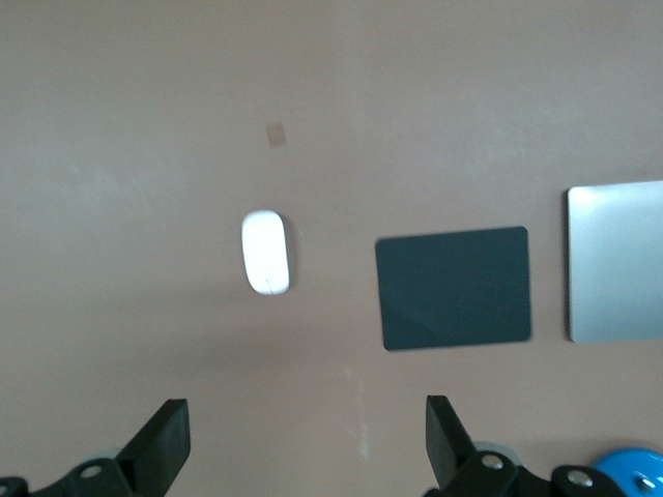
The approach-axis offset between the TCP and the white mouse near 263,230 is 39.8 cm.
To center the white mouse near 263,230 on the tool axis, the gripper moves 8.9 cm left and 5.9 cm up.
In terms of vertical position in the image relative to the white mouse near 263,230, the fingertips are further down.
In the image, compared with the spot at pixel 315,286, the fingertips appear lower.
